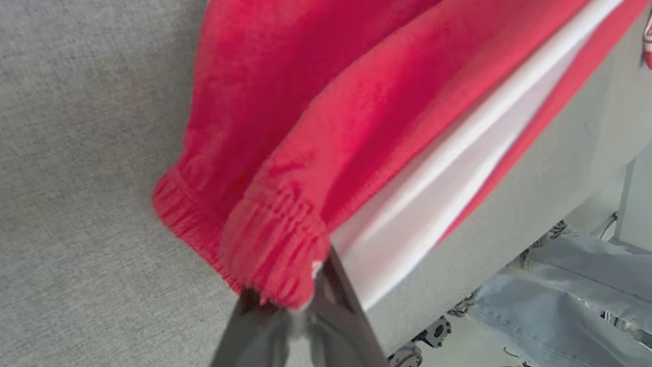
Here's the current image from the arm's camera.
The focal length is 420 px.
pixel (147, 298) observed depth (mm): 180
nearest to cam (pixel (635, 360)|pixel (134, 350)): pixel (134, 350)
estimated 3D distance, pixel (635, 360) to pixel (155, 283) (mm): 663
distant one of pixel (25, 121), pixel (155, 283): pixel (155, 283)
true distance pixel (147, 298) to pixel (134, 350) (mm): 26
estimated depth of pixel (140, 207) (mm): 168
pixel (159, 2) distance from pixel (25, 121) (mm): 64
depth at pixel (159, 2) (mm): 158
